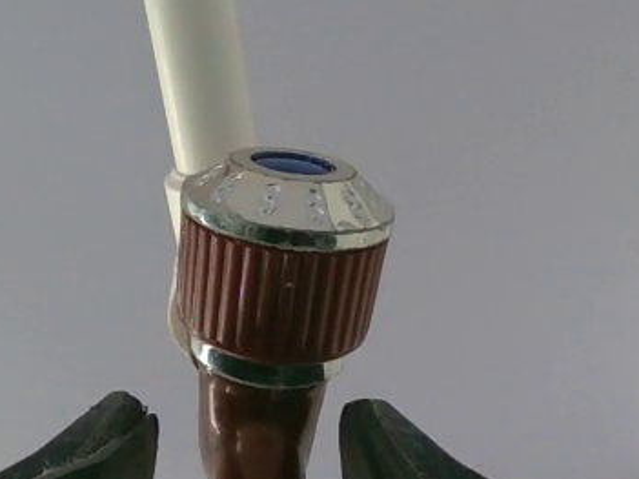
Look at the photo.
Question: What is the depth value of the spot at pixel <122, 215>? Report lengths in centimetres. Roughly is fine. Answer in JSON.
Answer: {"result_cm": 59}

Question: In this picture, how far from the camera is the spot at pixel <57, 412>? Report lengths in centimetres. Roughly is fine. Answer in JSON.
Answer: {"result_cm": 72}

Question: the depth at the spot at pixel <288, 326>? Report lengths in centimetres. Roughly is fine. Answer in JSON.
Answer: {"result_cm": 11}

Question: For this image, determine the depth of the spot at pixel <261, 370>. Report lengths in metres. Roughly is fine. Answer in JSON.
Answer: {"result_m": 0.12}

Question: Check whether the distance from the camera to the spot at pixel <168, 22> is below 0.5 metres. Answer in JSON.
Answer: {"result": true}

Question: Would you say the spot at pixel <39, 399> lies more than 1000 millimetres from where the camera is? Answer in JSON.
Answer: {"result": false}

